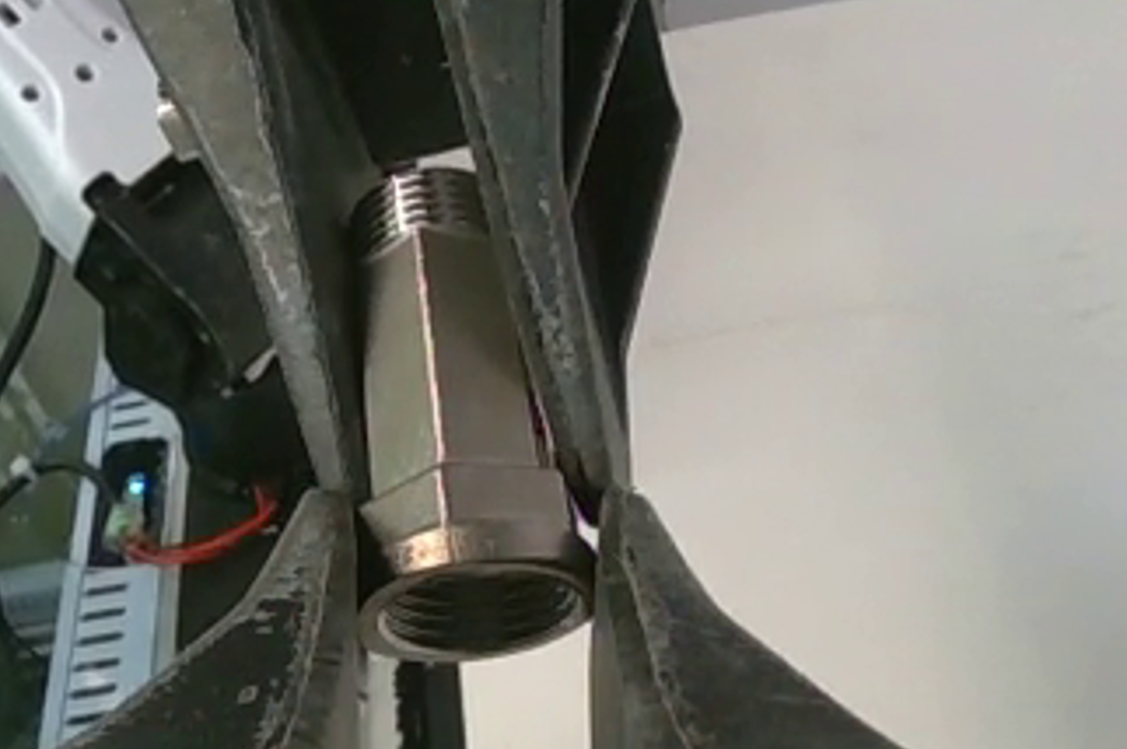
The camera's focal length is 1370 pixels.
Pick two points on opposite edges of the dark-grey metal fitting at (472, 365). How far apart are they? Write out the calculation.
Real span ≈ 5.8 cm
Endpoints: (467, 171), (481, 657)
Span in pixels = √((481 − 467)² + (657 − 171)²) = 486 px
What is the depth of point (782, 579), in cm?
47.9
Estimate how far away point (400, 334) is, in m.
0.154
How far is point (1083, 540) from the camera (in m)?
0.471
